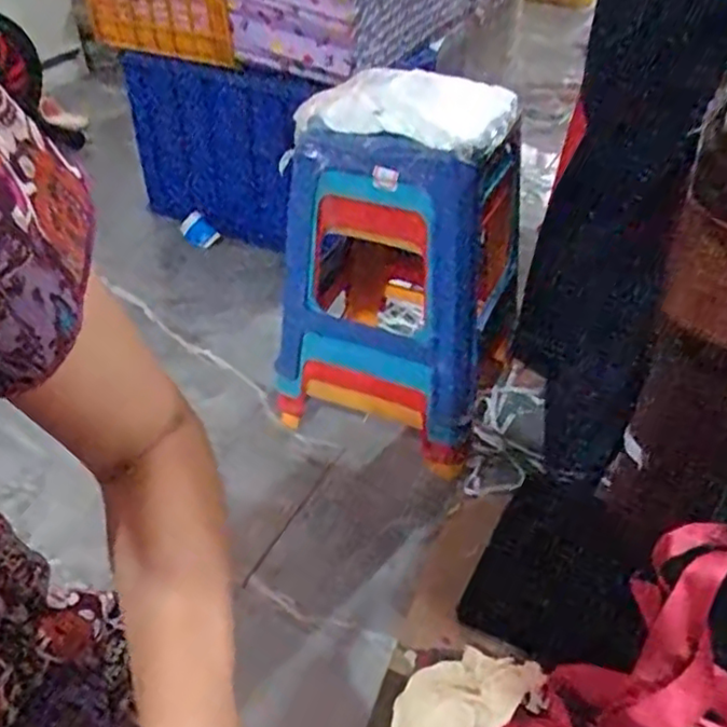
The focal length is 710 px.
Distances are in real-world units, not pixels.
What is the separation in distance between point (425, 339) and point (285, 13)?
817 mm

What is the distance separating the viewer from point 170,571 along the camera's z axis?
31.7cm

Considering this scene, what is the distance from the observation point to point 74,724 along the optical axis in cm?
40.1

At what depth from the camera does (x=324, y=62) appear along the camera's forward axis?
1.405 meters

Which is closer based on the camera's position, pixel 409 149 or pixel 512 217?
pixel 409 149

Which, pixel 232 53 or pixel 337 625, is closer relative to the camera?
pixel 337 625

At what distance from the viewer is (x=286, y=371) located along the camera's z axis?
3.890 ft

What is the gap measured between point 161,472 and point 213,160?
1.486 m

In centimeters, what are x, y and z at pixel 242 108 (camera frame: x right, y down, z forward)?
(-27.4, -57.7, 159.7)

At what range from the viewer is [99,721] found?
410 mm

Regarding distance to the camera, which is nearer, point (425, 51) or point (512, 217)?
point (512, 217)

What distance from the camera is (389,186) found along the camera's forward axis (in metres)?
0.960

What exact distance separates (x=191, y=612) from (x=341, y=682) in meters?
0.725

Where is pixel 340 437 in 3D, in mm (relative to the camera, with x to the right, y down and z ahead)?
(-41, 130, 1244)

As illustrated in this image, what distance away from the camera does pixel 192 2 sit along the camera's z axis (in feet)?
5.123

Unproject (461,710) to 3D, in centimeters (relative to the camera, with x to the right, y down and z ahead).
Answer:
(4.9, 17.5, 35.6)

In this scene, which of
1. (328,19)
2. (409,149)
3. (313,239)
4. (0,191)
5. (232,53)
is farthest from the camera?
(232,53)

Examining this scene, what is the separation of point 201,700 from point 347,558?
79.7 centimetres

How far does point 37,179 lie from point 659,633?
1.158 ft

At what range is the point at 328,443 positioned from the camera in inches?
49.27

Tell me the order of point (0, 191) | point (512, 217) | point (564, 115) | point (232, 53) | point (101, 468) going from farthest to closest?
point (564, 115)
point (232, 53)
point (512, 217)
point (101, 468)
point (0, 191)

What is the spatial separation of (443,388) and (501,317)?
30.6 cm

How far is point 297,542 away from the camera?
1.108 m
